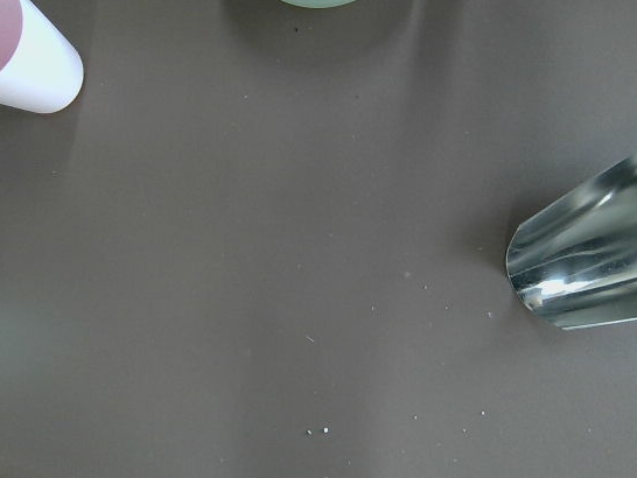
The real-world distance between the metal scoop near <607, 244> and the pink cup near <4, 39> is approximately 41.2 centimeters.
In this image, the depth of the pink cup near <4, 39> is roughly 36.5 centimeters.
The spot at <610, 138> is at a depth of 34.8 centimeters.
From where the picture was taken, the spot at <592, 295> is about 32.8 centimeters away.
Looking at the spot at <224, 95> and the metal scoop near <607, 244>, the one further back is the spot at <224, 95>.
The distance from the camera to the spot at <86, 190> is 39.1 centimeters.
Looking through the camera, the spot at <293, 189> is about 37.2 centimeters away.
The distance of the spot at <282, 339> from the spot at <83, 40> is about 26.6 centimeters.
